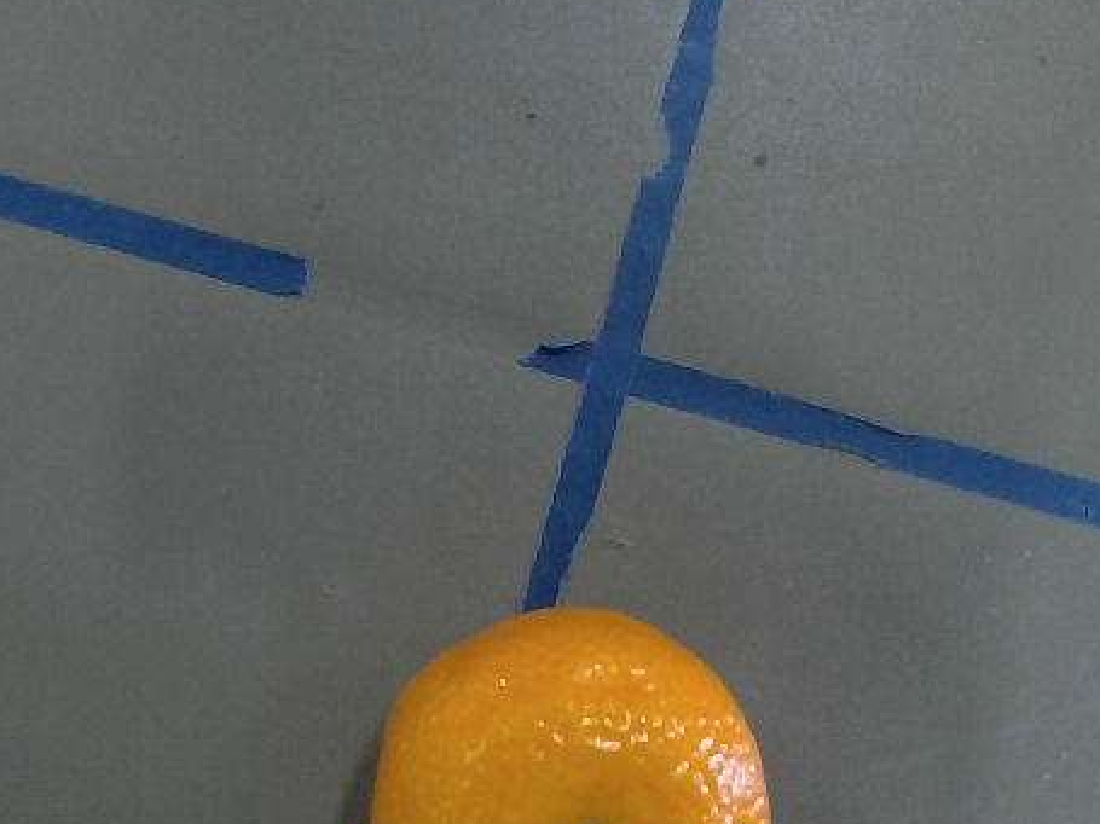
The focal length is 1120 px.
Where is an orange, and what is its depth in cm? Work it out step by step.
Location: (571, 786)
Endpoints: (378, 770), (760, 770)
Apparent size = 760 - 378 = 382 px
Actual size: about 6.7 cm
Distance = focal length * actual size / apparent size = 1120 * 6.7 / 382 = 19.6 cm
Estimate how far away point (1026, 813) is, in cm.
24.4
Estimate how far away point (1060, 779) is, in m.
0.245
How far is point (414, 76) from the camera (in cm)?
25.9
